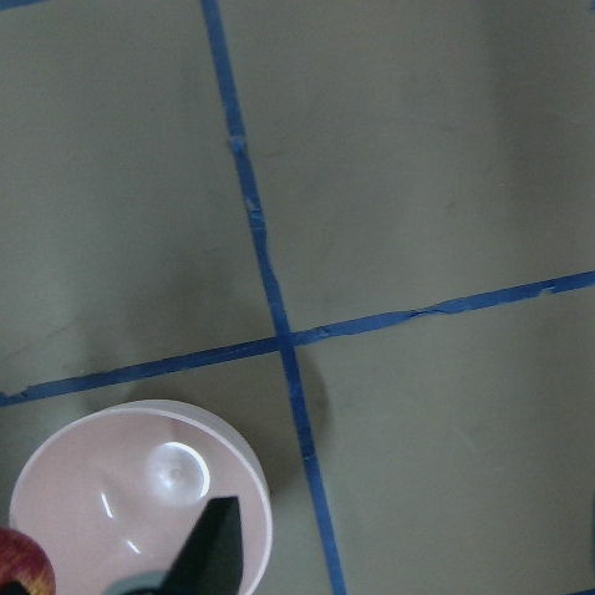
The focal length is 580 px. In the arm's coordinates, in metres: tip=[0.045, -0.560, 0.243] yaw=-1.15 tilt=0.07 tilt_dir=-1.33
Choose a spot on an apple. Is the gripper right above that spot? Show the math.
Apple: at (6, 557)
Spot straight below the gripper: (366, 348)
Error right in the picture ~ -0.179 m
Error up in the picture ~ -0.071 m
Picture right, in the arm's axes = (cos(yaw), sin(yaw)) = (cos(-1.15), sin(-1.15)) = (0.408, -0.913)
Picture up, in the arm's axes = (-sin(yaw), cos(yaw)) = (0.913, 0.408)
Move = error right * picture right + error up * picture up = -0.179 * (0.408, -0.913) + (-0.071) * (0.913, 0.408) = (-0.138, 0.134) m
Target = tip + move = (0.045, -0.560) + (-0.138, 0.134) = (-0.093, -0.426) m
Length of the move = sqrt((-0.138)**2 + 0.134**2) = 0.192 m
Lined up (within 0.02 m)? 0.192 >= 0.02, so no
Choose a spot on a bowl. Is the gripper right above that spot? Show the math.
Bowl: at (111, 494)
Spot straight below the gripper: (366, 348)
Error right in the picture ~ -0.180 m
Error up in the picture ~ -0.099 m
Picture right, in the arm's axes = (cos(yaw), sin(yaw)) = (cos(-1.15), sin(-1.15)) = (0.408, -0.913)
Picture up, in the arm's axes = (-sin(yaw), cos(yaw)) = (0.913, 0.408)
Move = error right * picture right + error up * picture up = -0.180 * (0.408, -0.913) + (-0.099) * (0.913, 0.408) = (-0.164, 0.124) m
Target = tip + move = (0.045, -0.560) + (-0.164, 0.124) = (-0.119, -0.436) m
Length of the move = sqrt((-0.164)**2 + 0.124**2) = 0.206 m
Lined up (within 0.02 m)? 0.206 >= 0.02, so no
